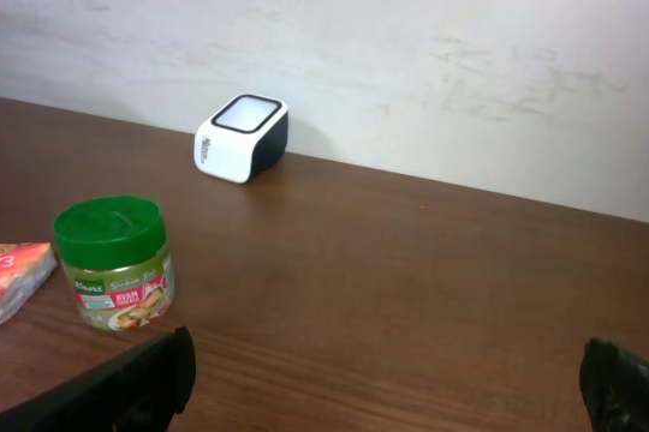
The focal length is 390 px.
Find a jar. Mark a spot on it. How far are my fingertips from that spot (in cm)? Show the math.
Where the fingertips would meet: at (376, 357), depth ≈ 9.5 cm
Jar: at (109, 228), depth ≈ 26.7 cm
Ahead = object depth − fingertip depth = 26.7 − 9.5 = 17.2 cm
Right of the fingertips ≈ -18.4 cm
Down from the fingertips ≈ -2.5 cm
Straight-line distance = √(ahead² + right² + down²) = √(17.2² + (-18.4)² + (-2.5)²) = 25.3 cm
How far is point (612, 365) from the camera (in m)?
0.082
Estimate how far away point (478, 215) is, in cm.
54.8
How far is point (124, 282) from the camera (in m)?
0.272
